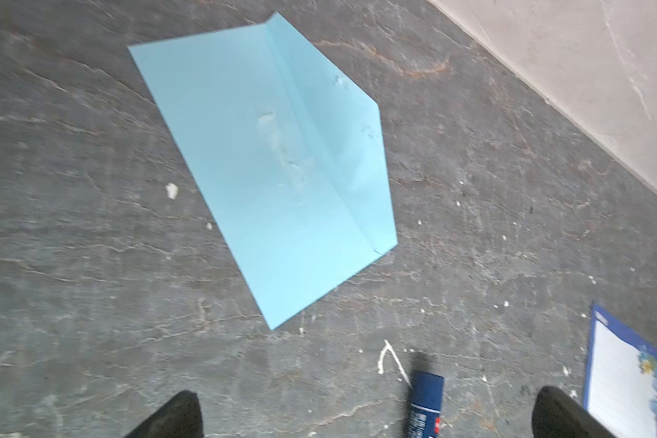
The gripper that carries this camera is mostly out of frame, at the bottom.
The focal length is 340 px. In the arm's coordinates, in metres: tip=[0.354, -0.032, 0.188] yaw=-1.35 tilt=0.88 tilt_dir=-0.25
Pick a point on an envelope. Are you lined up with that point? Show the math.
Envelope: pixel (272, 121)
Spot straight below the gripper: (246, 360)
Offset right in the image ≈ 0.004 m
Offset up in the image ≈ 0.175 m
Image right, in the arm's axes = (cos(yaw), sin(yaw)) = (cos(-1.35), sin(-1.35)) = (0.219, -0.976)
Image up, in the arm's axes = (-sin(yaw), cos(yaw)) = (0.976, 0.219)
Move = offset right × image right + offset up × image up = 0.004 × (0.219, -0.976) + 0.175 × (0.976, 0.219) = (0.172, 0.034) m
New position = tip + move = (0.354, -0.032) + (0.172, 0.034) = (0.526, 0.002) m
Distance to move = √(0.172² + 0.034²) = 0.175 m
Lined up (within 0.02 m)? 0.175 ≥ 0.02, so no
